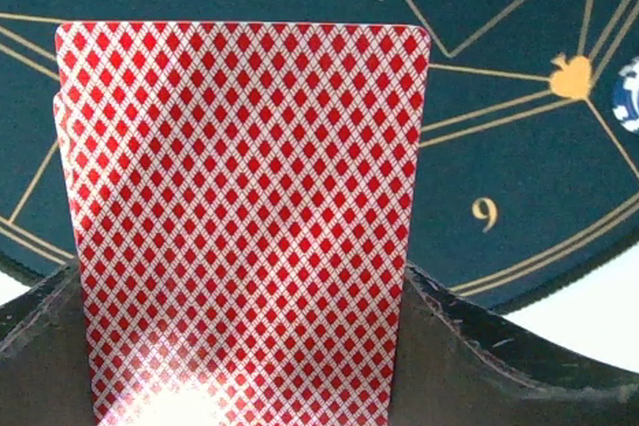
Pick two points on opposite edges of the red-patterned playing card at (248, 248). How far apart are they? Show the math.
Actual size ≈ 6.3 cm
Opposite edges: (76, 246), (406, 251)
Apparent size = √((406 - 76)² + (251 - 246)²) = 330 px
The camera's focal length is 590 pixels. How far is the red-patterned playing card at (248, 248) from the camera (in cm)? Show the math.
Distance from the camera = focal length × actual size / apparent size = 590 × 6.3 / 330 = 11.3 cm
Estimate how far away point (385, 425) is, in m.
0.125
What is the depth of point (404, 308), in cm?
11.2
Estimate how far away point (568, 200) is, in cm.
29.7
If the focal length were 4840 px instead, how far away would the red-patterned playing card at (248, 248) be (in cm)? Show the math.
Distance from the camera = focal length × actual size / apparent size = 4840 × 6.3 / 330 = 92.4 cm
